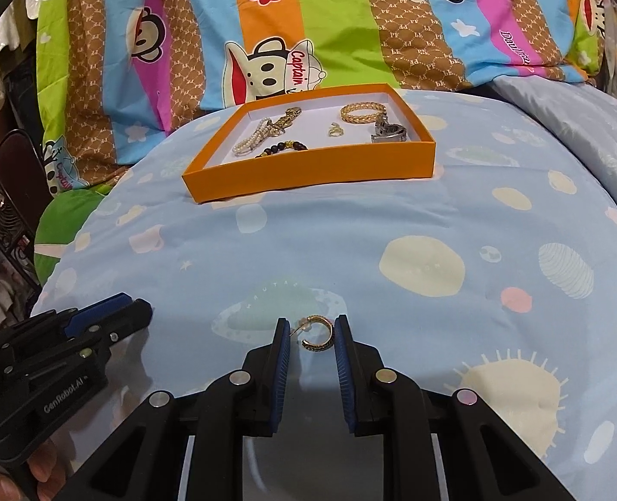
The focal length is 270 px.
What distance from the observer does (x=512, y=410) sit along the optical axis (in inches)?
2.99

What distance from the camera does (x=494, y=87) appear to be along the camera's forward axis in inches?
13.19

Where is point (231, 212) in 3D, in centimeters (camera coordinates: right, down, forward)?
(-6.2, -3.1, 20.8)

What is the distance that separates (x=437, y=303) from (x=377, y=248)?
4.9 cm

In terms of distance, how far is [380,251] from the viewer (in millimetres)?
152

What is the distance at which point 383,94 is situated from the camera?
314 millimetres

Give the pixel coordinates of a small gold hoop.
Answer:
(318, 332)

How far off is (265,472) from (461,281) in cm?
13.6

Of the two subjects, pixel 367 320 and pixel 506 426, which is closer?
pixel 506 426

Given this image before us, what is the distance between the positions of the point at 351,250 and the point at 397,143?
0.089m

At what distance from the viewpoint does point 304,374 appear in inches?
4.48

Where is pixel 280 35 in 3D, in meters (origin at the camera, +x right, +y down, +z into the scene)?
(-0.061, -0.454, 0.423)

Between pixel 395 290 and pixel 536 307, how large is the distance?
84 mm

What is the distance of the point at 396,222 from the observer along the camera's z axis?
0.165m

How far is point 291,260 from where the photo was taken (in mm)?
162

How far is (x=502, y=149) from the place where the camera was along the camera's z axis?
0.683 ft

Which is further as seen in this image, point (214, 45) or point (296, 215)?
point (214, 45)

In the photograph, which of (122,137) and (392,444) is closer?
(392,444)
